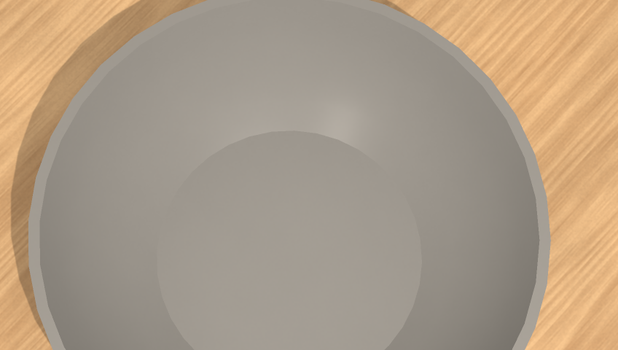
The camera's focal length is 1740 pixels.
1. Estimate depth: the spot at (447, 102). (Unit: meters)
0.484 m
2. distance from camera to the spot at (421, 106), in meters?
0.489 m
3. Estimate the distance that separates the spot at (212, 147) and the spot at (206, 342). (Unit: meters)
0.056 m
